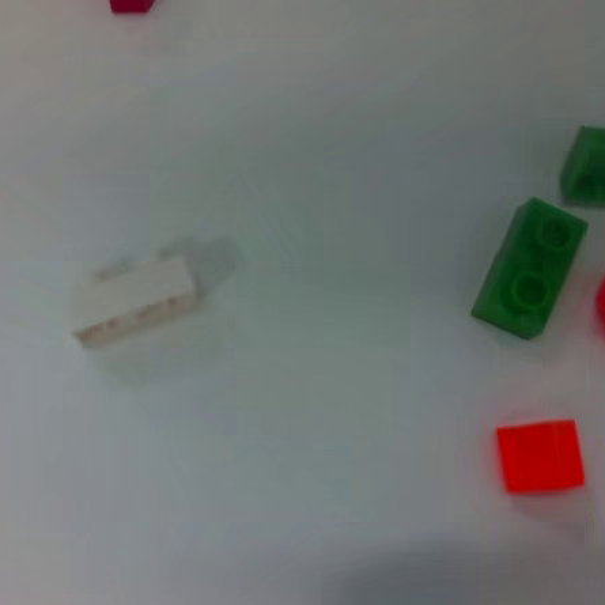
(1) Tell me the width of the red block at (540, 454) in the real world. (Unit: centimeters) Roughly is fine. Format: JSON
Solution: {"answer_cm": 2}
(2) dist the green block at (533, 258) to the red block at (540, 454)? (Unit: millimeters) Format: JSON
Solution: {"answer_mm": 47}
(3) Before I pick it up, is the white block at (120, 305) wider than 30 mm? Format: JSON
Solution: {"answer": false}
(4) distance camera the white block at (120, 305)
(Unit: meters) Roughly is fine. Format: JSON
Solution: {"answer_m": 0.20}
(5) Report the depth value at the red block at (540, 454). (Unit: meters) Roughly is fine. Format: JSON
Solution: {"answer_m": 0.19}
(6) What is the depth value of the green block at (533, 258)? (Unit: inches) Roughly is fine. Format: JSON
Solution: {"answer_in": 8}
